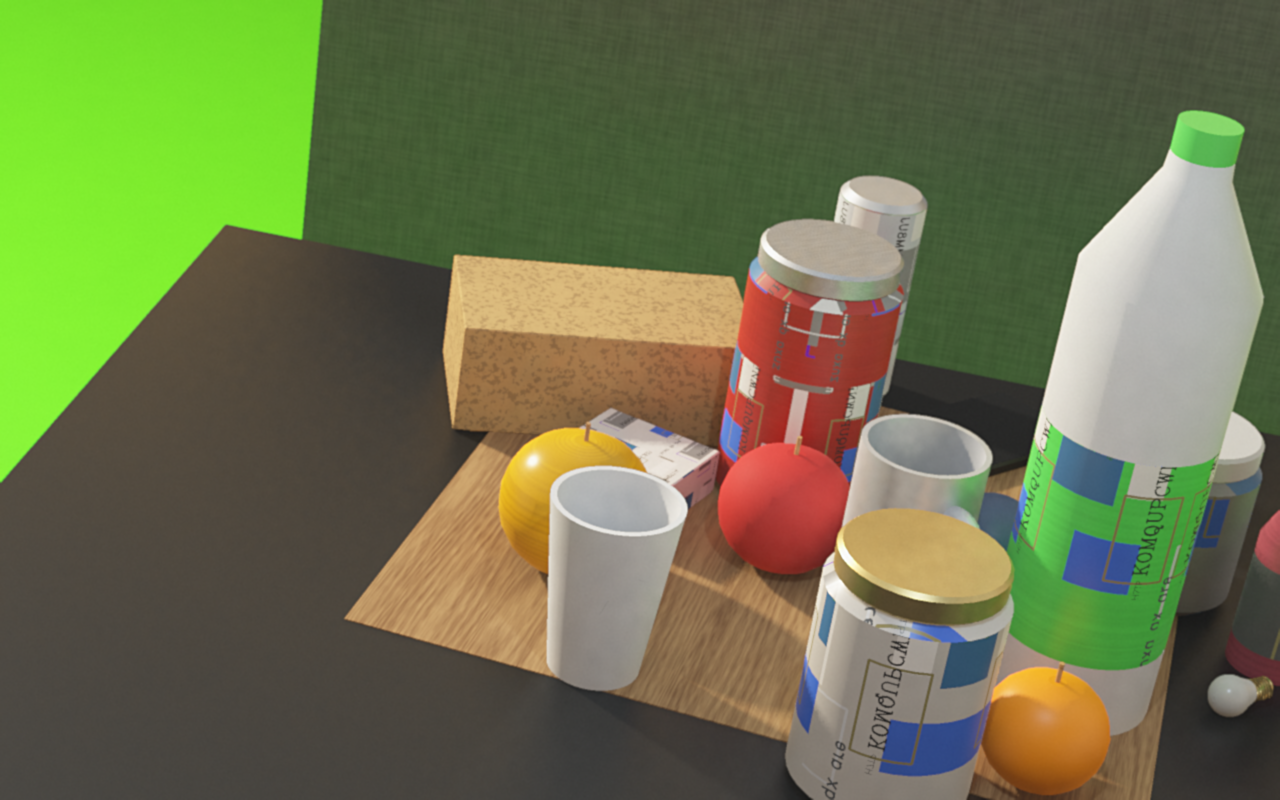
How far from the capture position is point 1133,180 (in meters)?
1.766

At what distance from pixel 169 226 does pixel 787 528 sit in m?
2.124

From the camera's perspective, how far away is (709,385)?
142.0 centimetres

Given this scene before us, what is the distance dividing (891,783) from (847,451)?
0.286m

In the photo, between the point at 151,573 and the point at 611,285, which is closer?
the point at 151,573

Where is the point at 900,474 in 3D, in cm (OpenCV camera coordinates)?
(12.9, 3.7, 121.0)

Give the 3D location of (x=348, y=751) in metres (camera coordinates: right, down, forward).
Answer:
(-0.134, 0.161, 1.122)

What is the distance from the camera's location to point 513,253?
1872 millimetres

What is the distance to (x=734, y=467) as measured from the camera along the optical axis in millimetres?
1309

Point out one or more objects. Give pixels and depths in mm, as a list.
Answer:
- jar (901,659): 1078 mm
- bottle (1134,426): 1142 mm

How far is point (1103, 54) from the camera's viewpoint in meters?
1.730

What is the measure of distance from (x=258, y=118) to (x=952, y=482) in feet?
8.499

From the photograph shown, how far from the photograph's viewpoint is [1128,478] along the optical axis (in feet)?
3.784

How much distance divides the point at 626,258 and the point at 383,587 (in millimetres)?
652

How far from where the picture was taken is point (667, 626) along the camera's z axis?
1.256 meters

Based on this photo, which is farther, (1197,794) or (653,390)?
(653,390)

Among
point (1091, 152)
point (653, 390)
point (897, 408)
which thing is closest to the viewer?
point (653, 390)

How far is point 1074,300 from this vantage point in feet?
3.786
